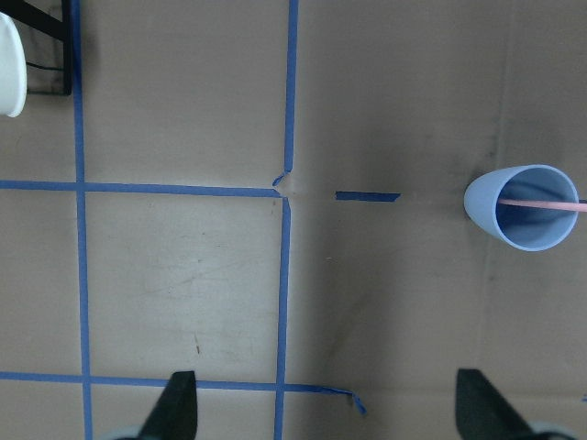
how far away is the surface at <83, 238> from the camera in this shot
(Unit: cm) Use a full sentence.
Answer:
The surface at <83, 238> lies at roughly 50.1 cm from the camera.
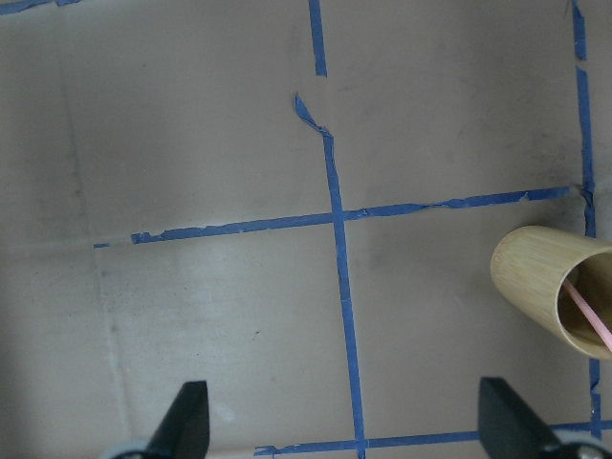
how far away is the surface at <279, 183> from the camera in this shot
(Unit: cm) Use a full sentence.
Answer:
The surface at <279, 183> lies at roughly 43.4 cm from the camera.
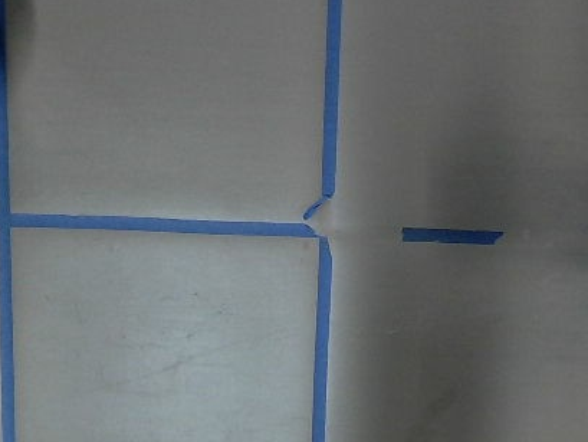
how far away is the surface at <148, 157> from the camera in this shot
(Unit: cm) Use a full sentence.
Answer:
The surface at <148, 157> lies at roughly 49.9 cm from the camera.
